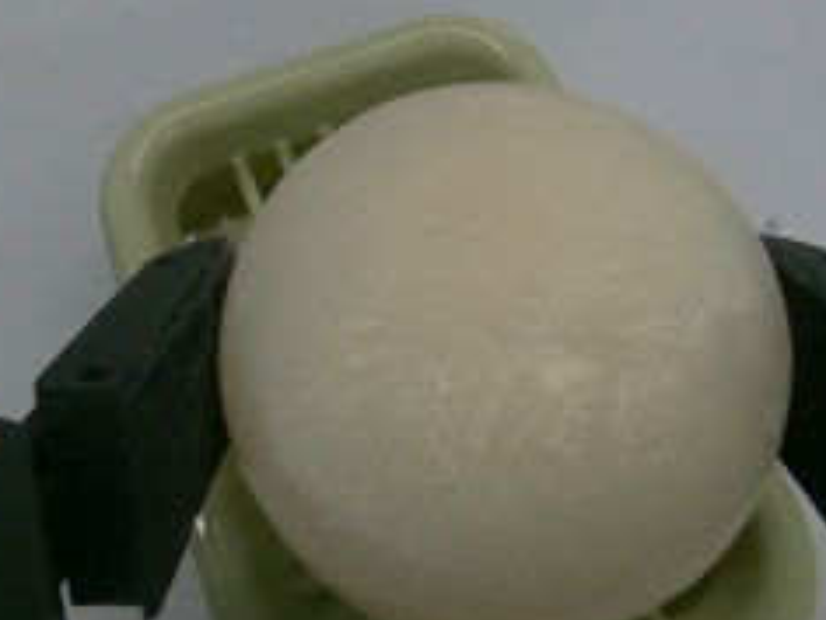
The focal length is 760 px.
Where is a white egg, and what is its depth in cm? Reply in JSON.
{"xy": [505, 352], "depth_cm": 7.2}
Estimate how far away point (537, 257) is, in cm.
7.6
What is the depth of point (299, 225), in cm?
8.2
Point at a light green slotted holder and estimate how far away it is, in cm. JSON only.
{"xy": [204, 155], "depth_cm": 13.9}
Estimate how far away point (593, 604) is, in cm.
6.9
